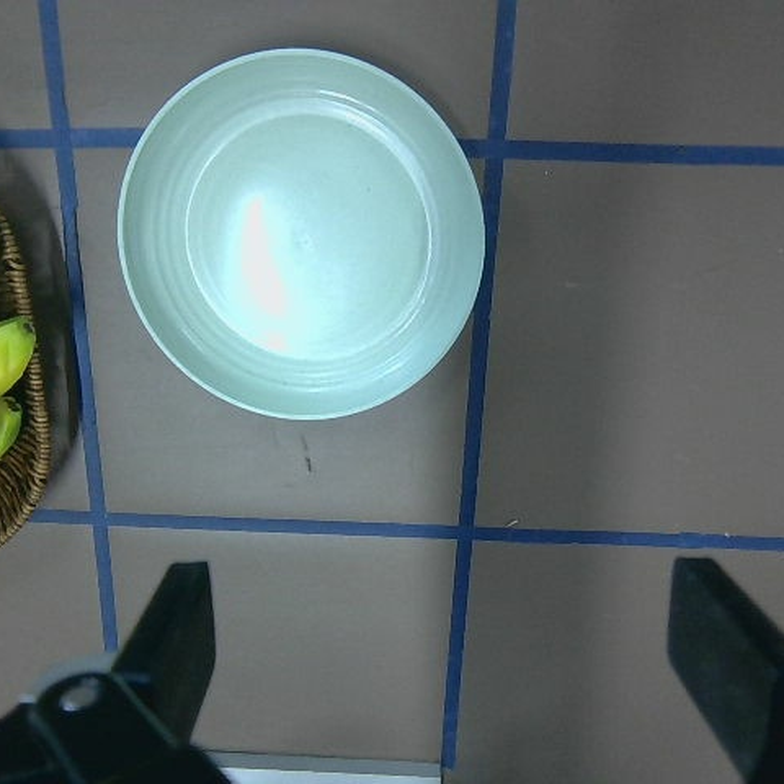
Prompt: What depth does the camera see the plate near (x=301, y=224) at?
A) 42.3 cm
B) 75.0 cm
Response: A

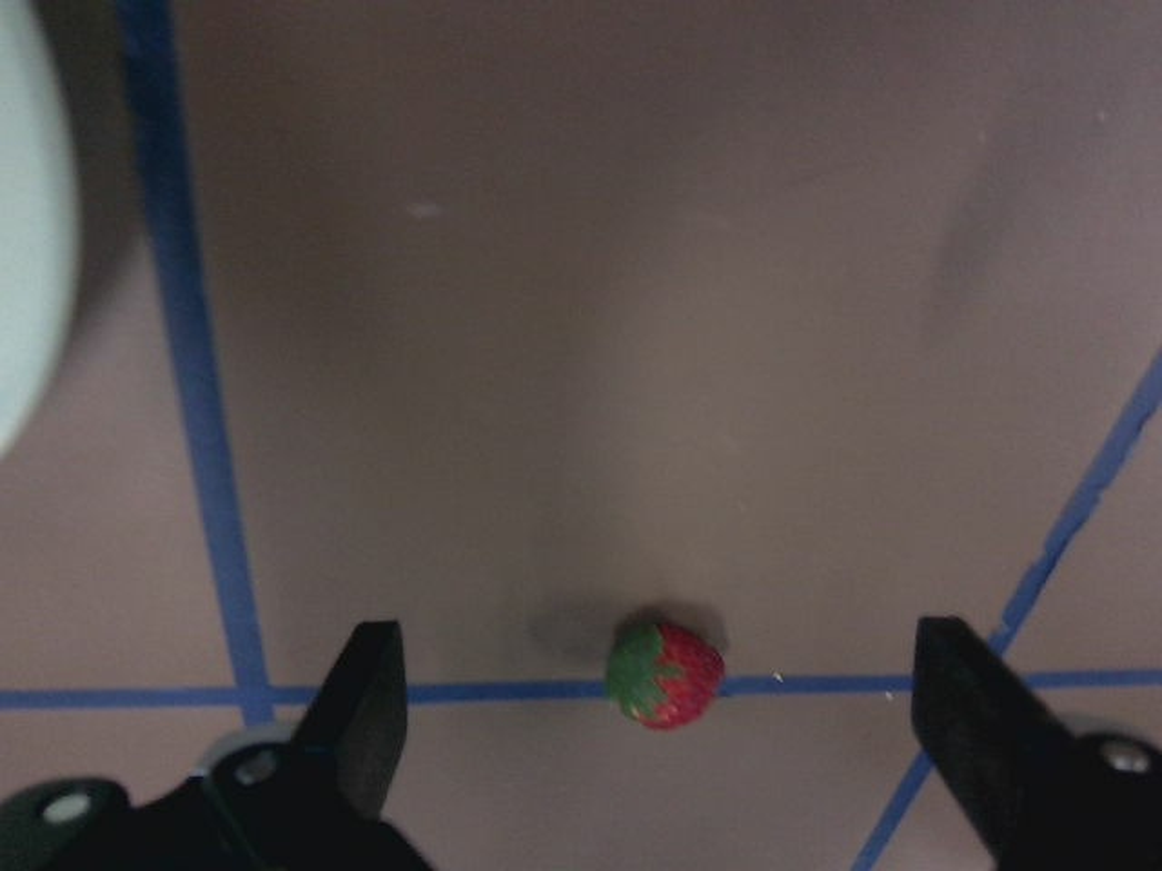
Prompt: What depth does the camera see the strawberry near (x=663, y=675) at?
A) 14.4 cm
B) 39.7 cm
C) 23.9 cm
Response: C

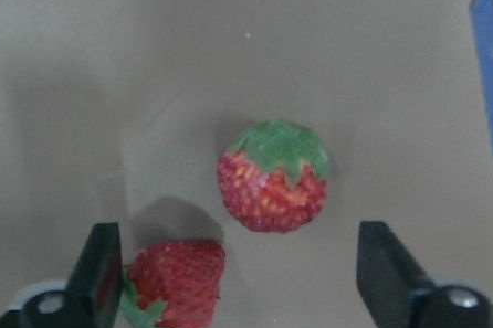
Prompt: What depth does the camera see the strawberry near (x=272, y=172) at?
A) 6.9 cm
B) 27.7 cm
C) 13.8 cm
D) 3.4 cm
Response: C

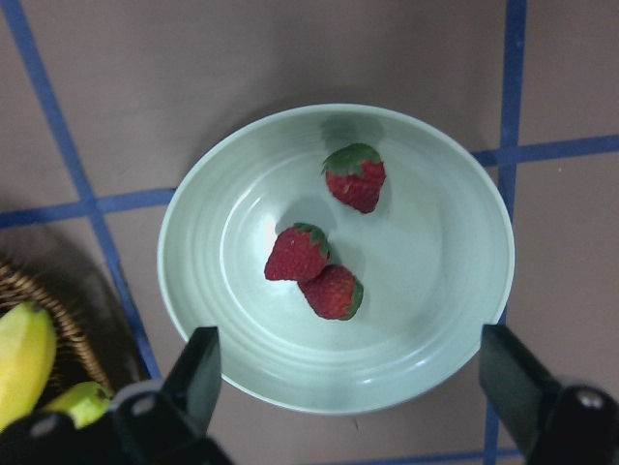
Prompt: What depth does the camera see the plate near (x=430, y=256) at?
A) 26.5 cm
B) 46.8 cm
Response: A

